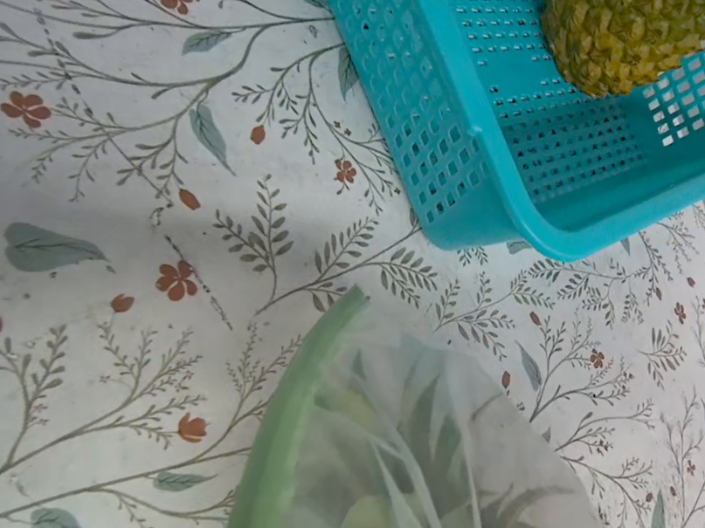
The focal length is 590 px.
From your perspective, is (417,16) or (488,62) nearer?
(417,16)

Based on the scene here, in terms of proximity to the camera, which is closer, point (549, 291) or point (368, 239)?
point (368, 239)

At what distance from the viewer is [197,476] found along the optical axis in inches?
10.11

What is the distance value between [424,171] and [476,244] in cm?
4.6

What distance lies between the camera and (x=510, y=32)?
463 millimetres

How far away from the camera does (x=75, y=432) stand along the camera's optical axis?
24.6cm

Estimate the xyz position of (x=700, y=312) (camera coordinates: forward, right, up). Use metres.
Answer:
(0.465, 0.306, -0.037)

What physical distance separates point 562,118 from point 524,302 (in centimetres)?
17.1

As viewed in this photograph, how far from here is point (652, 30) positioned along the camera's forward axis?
0.395m

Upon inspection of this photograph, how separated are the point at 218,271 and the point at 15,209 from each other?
7.4 cm

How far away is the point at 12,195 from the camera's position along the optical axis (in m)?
0.265

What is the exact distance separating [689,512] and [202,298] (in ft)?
1.215

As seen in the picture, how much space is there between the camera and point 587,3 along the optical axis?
1.382 ft

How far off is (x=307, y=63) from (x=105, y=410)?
0.637 feet

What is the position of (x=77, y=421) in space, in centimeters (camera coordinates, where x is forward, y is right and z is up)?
(24.7, -10.0, -5.8)

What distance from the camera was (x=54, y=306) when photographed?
0.258m

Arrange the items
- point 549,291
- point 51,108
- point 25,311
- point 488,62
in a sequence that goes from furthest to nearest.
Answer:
point 488,62
point 549,291
point 51,108
point 25,311

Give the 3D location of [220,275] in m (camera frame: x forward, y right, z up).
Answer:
(0.287, -0.056, -0.007)

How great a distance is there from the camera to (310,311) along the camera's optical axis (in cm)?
30.0

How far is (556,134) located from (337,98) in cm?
19.1

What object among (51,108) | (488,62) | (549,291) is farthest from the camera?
(488,62)

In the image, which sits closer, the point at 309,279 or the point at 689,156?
the point at 309,279

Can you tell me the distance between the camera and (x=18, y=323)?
0.826 ft
